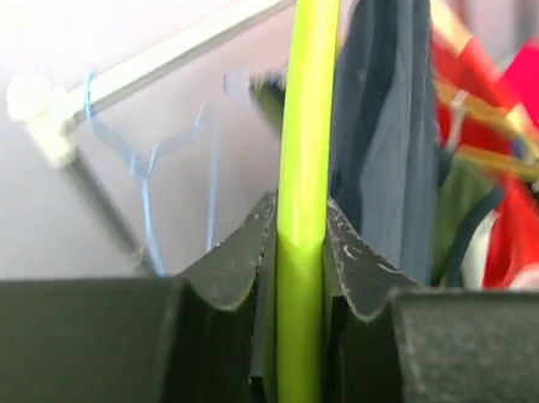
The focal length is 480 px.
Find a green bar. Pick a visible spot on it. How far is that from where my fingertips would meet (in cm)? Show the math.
Where the fingertips would meet: at (303, 206), depth ≈ 14.9 cm
Green bar: at (312, 60), depth ≈ 11.6 cm
Forward = object depth − fingertip depth = 11.6 − 14.9 = -3.3 cm
Right of the fingertips ≈ 0.3 cm
Down from the fingertips ≈ -4.0 cm
Straight-line distance = √(forward² + right² + down²) = √((-3.3)² + 0.3² + (-4.0)²) = 5.2 cm
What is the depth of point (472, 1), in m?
0.96
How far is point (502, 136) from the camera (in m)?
0.48
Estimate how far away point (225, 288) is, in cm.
7.7
